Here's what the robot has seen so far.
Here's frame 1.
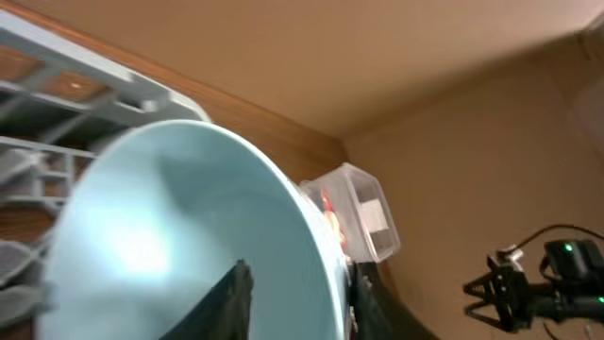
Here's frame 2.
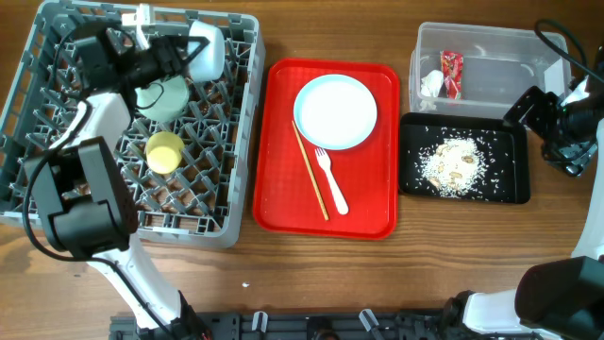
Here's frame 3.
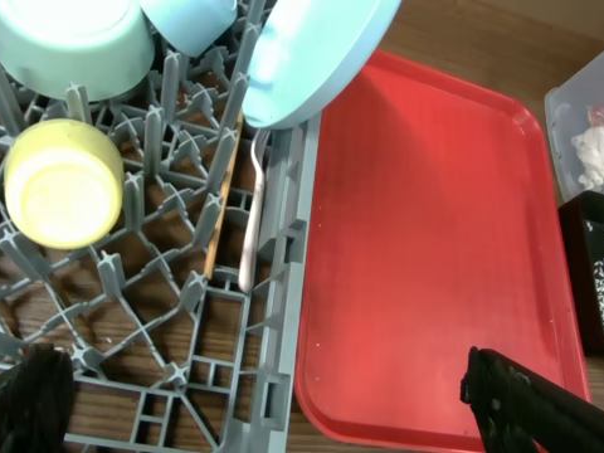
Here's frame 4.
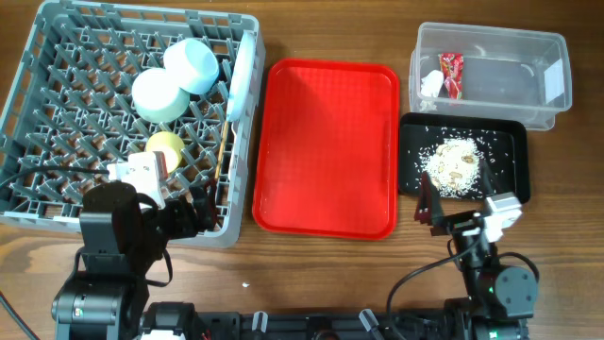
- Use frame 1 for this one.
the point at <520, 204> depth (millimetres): 853
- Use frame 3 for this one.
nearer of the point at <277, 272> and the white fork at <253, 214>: point at <277, 272>
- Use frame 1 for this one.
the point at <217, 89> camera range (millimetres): 456
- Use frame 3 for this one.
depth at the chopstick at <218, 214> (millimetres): 264
